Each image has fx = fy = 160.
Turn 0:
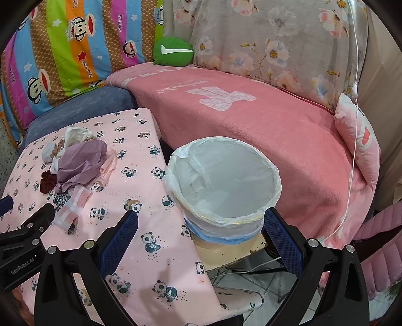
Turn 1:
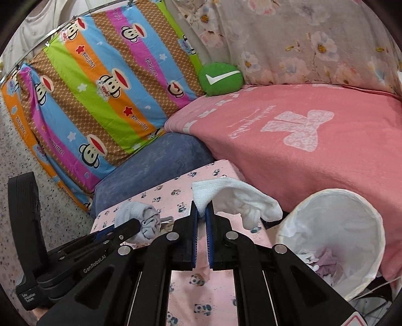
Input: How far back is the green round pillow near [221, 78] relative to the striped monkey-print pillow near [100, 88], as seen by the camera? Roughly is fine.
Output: 13 inches
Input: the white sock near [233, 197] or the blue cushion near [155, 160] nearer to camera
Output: the white sock
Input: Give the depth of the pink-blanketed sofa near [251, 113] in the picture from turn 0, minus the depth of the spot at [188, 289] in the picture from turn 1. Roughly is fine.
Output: 10 inches
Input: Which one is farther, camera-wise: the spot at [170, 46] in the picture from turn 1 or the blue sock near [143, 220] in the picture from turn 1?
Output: the spot at [170, 46] in the picture from turn 1
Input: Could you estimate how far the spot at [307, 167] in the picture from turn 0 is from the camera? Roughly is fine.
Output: 13 inches
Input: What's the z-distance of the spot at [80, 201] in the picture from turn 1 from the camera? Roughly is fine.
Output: 33 inches
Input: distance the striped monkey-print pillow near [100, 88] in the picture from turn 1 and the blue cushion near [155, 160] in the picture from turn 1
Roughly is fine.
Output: 24 inches
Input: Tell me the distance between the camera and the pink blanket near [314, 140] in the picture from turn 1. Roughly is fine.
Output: 14 inches
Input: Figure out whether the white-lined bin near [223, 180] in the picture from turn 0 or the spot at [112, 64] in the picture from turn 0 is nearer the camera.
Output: the white-lined bin near [223, 180] in the picture from turn 0
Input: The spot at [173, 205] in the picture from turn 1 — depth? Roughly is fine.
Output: 18 inches
